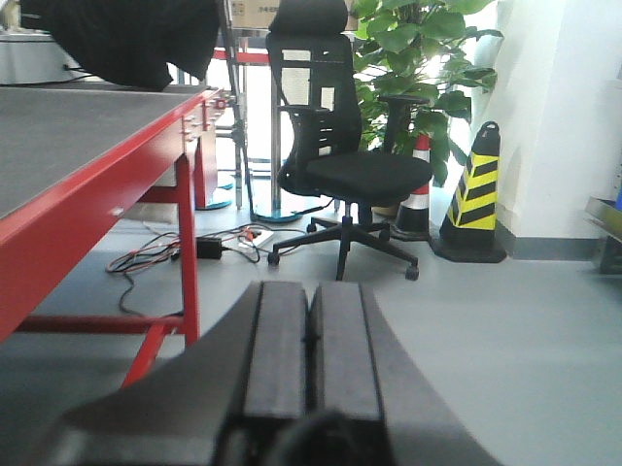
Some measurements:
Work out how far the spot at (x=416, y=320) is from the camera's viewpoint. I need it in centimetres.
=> 177.9 centimetres
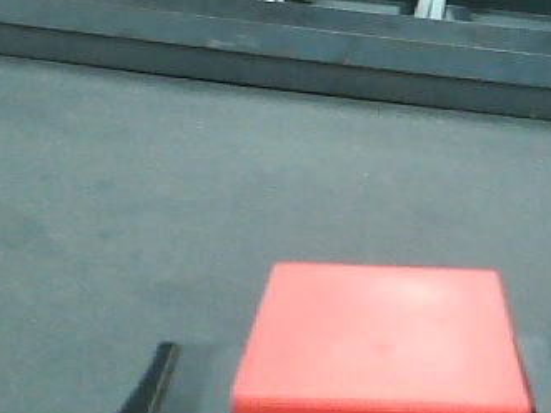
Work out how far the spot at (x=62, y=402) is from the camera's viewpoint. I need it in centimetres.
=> 48.1 centimetres
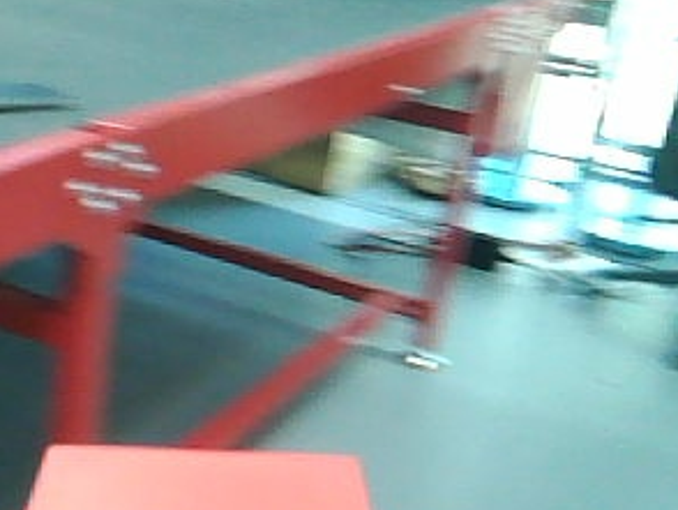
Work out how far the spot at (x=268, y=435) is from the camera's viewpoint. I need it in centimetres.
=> 218.1 centimetres
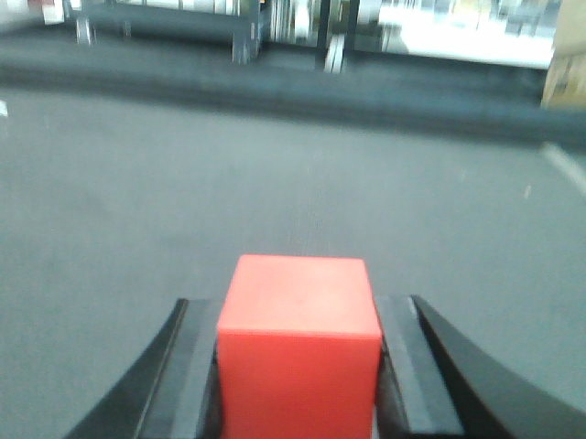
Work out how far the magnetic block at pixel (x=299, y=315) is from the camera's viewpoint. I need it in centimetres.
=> 9.1 centimetres
